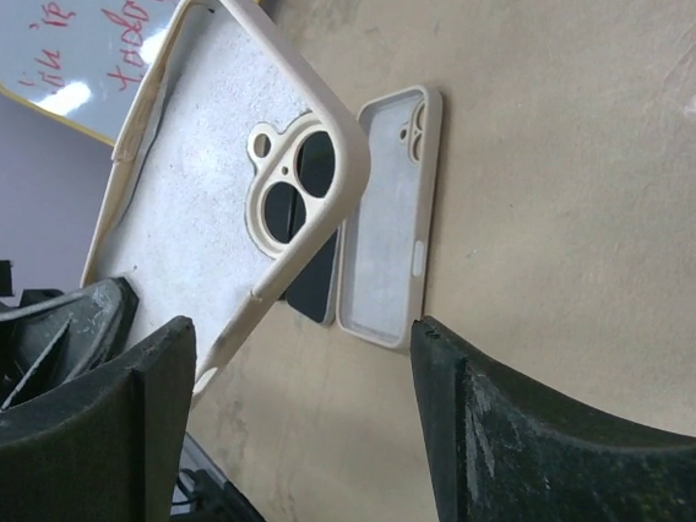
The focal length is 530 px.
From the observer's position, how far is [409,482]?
0.991 ft

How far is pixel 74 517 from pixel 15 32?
0.635 meters

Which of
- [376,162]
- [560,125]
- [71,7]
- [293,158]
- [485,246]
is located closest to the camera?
[293,158]

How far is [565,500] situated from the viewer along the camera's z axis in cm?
6.2

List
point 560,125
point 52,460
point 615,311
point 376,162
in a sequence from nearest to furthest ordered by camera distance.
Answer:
point 52,460, point 615,311, point 560,125, point 376,162

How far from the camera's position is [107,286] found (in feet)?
0.641

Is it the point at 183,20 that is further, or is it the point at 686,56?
the point at 686,56

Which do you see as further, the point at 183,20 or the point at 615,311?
the point at 615,311

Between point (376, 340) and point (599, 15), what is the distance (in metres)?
0.200

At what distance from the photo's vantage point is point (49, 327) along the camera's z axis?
0.711ft

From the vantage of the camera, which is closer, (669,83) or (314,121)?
(314,121)

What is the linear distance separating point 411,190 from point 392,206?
0.061 feet

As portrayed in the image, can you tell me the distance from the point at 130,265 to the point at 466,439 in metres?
0.144

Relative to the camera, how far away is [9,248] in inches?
24.66

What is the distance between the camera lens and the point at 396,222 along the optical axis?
0.325 metres

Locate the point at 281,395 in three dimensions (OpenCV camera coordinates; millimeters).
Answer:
(-57, 113, 442)

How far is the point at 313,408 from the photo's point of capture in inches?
15.59

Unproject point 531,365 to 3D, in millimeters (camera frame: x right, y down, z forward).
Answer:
(81, 47, 241)

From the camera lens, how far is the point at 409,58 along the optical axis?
1.089 ft

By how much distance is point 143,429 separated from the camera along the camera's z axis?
0.320 ft

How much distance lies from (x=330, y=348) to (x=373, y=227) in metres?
0.097

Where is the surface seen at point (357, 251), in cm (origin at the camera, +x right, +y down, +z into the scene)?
(0.5, -0.6, 35.8)

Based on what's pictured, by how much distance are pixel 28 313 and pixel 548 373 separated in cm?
22.5
